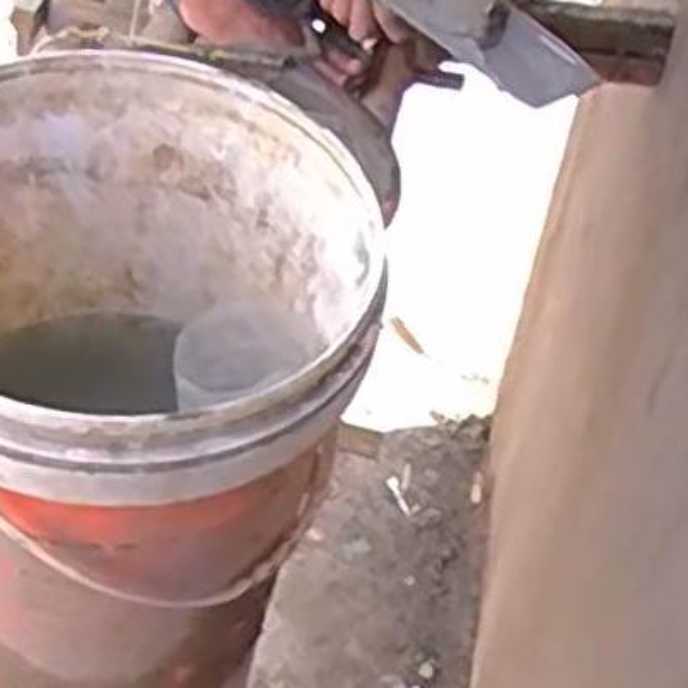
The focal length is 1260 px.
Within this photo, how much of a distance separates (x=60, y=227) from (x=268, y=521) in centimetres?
28.4

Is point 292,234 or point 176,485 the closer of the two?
point 176,485

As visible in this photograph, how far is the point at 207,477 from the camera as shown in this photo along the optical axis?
63.7 cm

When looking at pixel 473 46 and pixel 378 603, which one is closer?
pixel 473 46

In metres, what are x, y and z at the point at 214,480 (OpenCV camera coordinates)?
(-0.066, 0.069, 0.640)

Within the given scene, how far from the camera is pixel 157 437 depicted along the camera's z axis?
611 mm

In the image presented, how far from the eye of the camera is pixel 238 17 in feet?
4.738

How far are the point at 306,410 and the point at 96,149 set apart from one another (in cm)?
30.2

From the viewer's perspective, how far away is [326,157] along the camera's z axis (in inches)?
30.58

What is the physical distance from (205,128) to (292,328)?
0.473ft

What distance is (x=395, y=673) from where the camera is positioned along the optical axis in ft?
9.053

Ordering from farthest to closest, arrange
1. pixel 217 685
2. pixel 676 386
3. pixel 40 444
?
pixel 676 386
pixel 217 685
pixel 40 444

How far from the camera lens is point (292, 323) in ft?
2.763

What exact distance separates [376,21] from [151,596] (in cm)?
55.2

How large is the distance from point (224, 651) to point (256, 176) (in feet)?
1.075

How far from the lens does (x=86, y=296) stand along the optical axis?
946mm

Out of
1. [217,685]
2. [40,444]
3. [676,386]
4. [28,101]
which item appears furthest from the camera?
[676,386]

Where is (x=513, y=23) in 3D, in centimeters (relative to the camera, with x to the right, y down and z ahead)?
(13.0, -24.8, 98.4)

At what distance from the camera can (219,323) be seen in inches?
32.54

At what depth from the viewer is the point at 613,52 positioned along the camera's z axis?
5.503 ft

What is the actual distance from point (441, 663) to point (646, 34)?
160.1 centimetres

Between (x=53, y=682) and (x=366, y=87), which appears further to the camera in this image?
(x=366, y=87)

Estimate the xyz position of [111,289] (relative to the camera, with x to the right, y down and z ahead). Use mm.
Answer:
(-177, -41, 952)
